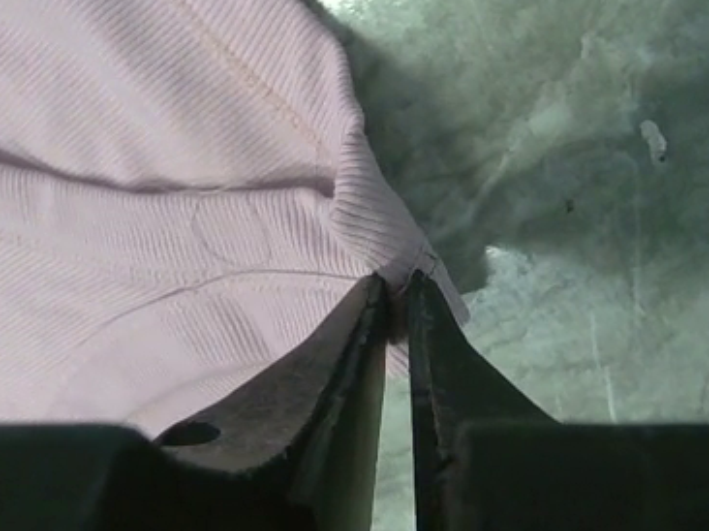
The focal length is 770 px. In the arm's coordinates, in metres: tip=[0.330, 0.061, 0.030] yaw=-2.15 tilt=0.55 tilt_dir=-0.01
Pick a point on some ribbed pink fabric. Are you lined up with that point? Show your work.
Ribbed pink fabric: pixel (88, 187)
Spot straight below the gripper: (413, 274)
Error right in the image ≈ -0.085 m
Error up in the image ≈ 0.006 m
Image right, in the arm's axes = (cos(yaw), sin(yaw)) = (cos(-2.15), sin(-2.15)) = (-0.547, -0.837)
Image up, in the arm's axes = (-sin(yaw), cos(yaw)) = (0.837, -0.547)
Move = error right × image right + error up × image up = -0.085 × (-0.547, -0.837) + 0.006 × (0.837, -0.547) = (0.052, 0.068) m
Target = tip + move = (0.330, 0.061) + (0.052, 0.068) = (0.382, 0.129) m
Length of the move = √(0.052² + 0.068²) = 0.086 m
Lined up (within 0.02 m)? 0.086 ≥ 0.02, so no
